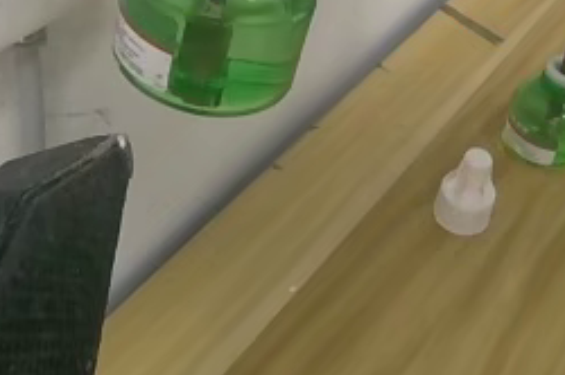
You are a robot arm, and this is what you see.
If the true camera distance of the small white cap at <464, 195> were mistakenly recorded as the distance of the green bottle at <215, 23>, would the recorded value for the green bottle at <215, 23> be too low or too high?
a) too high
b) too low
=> a)
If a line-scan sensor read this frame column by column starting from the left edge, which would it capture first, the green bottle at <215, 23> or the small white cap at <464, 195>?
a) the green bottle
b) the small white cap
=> a)
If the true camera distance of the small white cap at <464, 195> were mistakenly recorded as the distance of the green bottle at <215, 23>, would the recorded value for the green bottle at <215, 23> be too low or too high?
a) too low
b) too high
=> b)
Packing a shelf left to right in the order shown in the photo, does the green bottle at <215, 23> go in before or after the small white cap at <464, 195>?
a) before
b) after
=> a)
